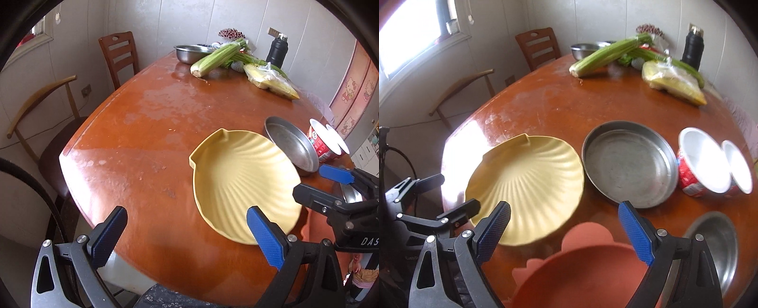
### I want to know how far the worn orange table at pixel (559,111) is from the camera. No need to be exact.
27 centimeters

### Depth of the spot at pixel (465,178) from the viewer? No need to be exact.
20 centimeters

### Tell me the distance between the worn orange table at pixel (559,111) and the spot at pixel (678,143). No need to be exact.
24 centimeters

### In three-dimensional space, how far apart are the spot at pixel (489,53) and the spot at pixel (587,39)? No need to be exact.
77 centimeters

